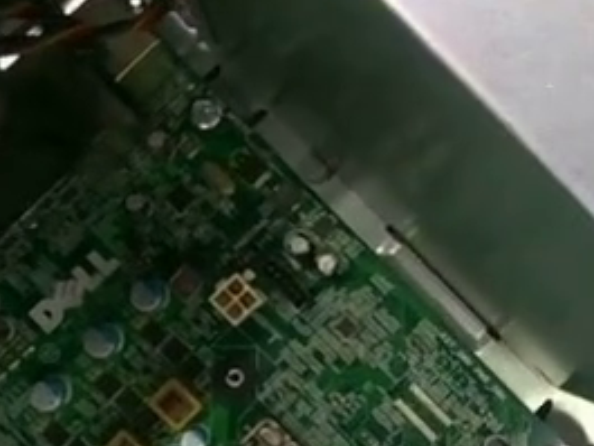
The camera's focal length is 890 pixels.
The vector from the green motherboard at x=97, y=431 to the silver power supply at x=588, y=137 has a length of 175 mm.
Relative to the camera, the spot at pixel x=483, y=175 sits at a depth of 124 mm.
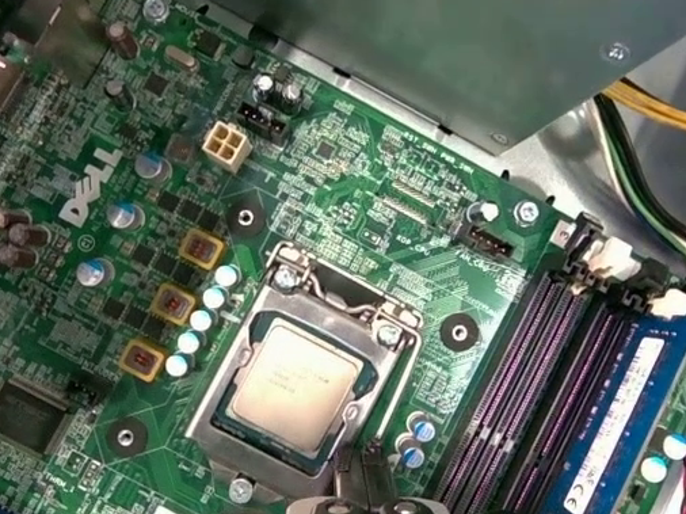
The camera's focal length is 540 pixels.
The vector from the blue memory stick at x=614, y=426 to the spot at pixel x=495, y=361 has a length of 37 mm.
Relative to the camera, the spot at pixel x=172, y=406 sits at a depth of 160 mm.
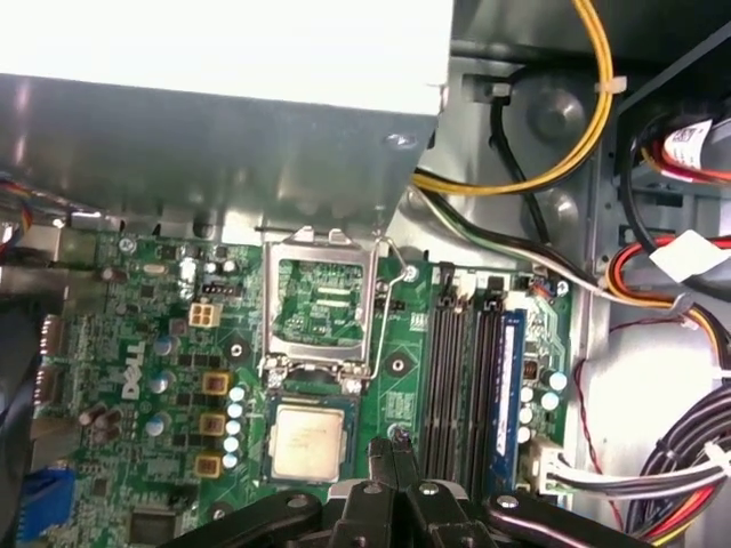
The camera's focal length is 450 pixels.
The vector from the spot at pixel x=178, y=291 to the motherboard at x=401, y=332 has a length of 106 mm.
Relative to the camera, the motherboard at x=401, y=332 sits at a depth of 213 mm.
